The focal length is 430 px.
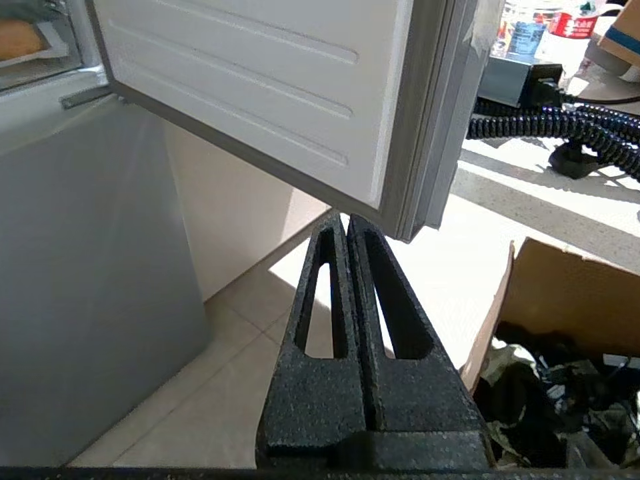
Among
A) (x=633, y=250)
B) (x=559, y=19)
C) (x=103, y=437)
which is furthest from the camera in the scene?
(x=103, y=437)

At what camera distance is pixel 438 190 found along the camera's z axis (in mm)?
434

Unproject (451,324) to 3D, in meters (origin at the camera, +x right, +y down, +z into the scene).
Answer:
(0.387, 0.249, 1.300)

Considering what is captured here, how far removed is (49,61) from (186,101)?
28.9 centimetres

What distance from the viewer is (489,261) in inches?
58.63

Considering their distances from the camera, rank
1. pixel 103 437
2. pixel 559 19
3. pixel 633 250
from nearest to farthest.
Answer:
pixel 633 250, pixel 559 19, pixel 103 437

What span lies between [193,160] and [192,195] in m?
0.09

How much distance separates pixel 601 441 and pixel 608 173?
766 mm

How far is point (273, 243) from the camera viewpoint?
1.33m

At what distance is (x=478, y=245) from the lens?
5.053 feet

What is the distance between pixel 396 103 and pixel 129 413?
101.8 cm

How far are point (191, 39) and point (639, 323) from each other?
1.05 meters

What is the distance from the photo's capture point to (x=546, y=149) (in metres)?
0.51

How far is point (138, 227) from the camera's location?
2.683ft

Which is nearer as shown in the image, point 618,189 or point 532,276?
point 618,189

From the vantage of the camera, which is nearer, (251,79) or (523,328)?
(251,79)

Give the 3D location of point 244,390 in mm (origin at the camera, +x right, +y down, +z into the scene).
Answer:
(-197, 386, 1110)

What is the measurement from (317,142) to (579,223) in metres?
0.27

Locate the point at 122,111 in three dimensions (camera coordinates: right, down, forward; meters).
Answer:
(-0.320, -0.208, 0.689)

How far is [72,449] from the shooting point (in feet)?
3.08

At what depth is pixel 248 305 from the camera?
1.30 m

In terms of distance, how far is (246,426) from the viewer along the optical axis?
104.5cm
